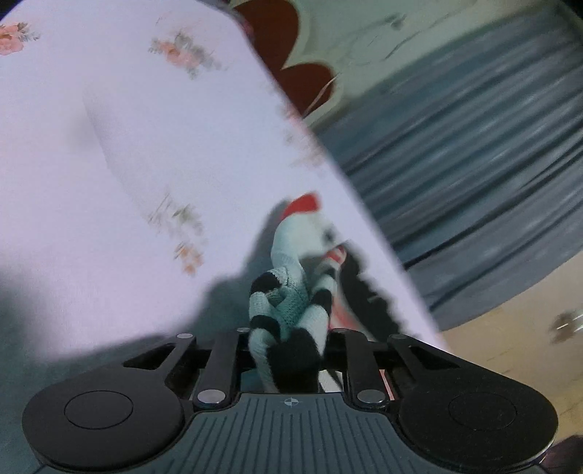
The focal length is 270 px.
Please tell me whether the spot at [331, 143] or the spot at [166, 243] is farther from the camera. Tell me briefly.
The spot at [331, 143].
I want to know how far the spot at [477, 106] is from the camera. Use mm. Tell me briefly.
1074mm or so.
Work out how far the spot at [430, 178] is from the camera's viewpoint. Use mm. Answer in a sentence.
I'd estimate 1324mm.
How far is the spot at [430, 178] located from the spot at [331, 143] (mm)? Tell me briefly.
~587mm
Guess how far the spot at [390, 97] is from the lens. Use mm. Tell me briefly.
Depth: 1257mm.
